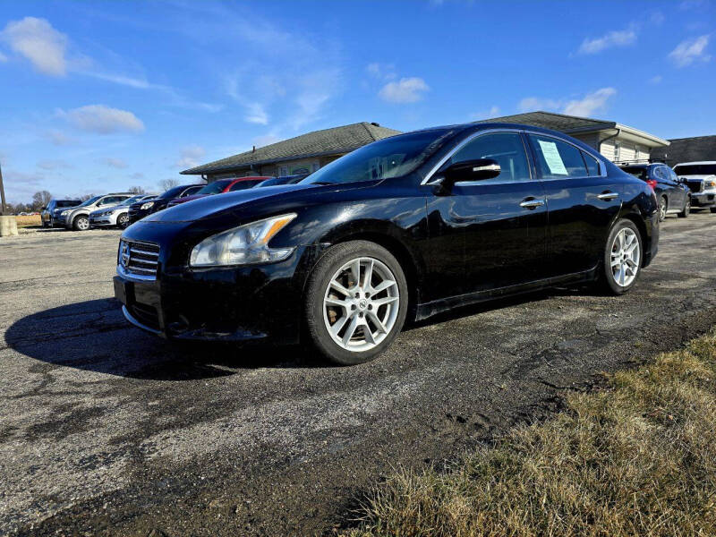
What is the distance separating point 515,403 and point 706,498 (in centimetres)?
91

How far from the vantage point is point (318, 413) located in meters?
2.39

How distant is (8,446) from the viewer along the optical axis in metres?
2.14

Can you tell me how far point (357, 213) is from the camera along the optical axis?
3043 mm

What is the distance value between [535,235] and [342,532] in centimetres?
298

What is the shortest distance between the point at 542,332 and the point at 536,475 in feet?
7.04

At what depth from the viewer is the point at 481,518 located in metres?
1.49

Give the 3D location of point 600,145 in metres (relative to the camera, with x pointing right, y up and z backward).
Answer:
(11.12, 5.63, -23.03)

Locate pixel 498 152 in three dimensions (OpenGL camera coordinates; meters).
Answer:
(1.11, 0.91, -3.95)

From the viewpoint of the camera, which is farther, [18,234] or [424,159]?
[18,234]

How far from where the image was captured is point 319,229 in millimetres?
2904

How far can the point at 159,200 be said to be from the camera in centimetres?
1688

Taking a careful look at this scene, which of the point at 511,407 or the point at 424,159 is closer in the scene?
the point at 511,407

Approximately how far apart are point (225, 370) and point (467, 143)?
92.3 inches

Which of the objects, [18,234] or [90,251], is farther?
[18,234]

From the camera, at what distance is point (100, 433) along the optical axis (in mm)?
2227

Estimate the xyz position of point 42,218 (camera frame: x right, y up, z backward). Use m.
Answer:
(-16.52, 2.60, -26.34)

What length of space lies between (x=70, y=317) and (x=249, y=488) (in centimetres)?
344

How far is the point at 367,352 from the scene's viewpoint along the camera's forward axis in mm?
3107

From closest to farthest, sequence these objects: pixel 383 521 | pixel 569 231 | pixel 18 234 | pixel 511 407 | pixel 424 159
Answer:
pixel 383 521
pixel 511 407
pixel 424 159
pixel 569 231
pixel 18 234

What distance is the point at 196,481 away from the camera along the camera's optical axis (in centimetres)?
184

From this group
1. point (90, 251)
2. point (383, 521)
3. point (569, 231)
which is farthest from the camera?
point (90, 251)

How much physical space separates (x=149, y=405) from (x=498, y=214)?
261 centimetres
